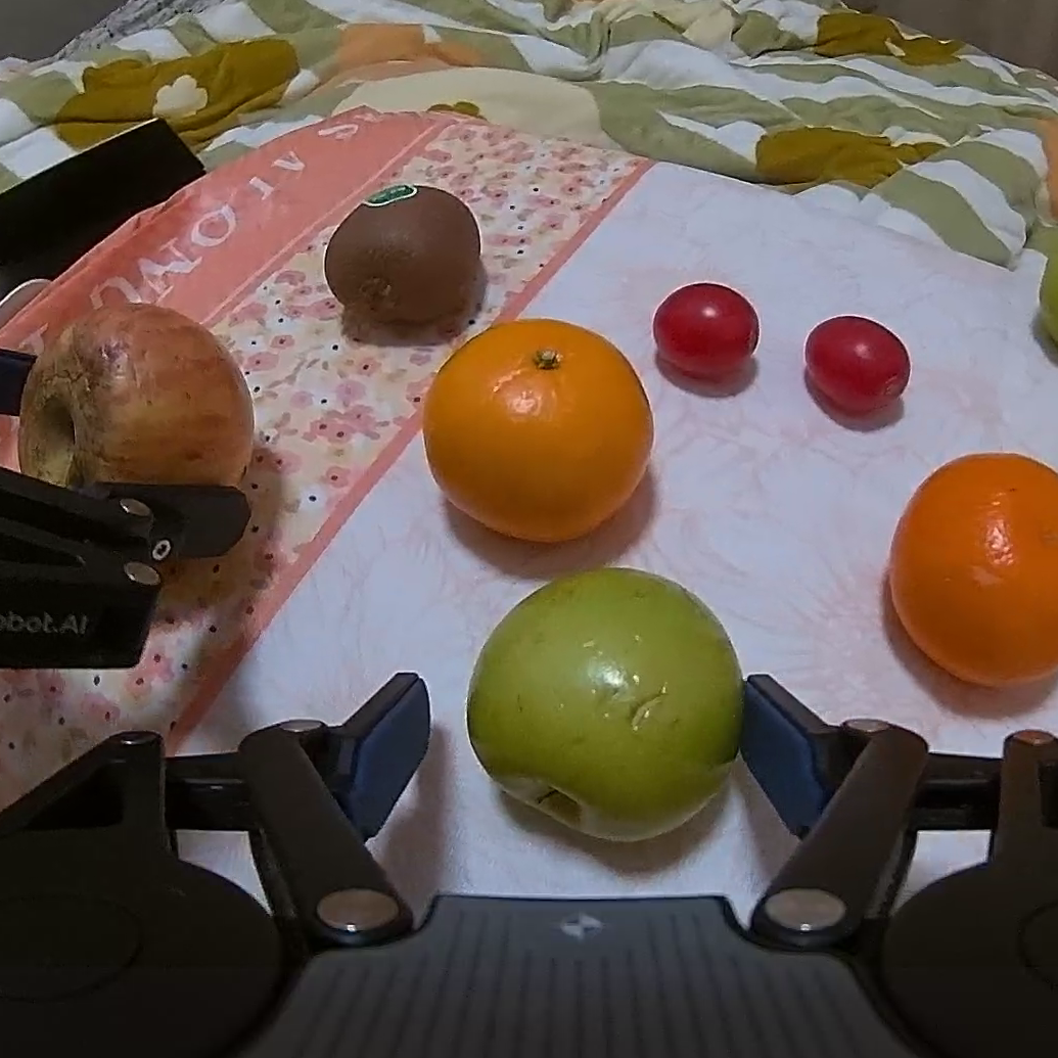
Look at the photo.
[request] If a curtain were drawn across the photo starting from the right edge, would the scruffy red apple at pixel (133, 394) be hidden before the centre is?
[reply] no
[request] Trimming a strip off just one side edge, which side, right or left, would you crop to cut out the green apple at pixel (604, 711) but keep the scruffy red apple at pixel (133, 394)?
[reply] right
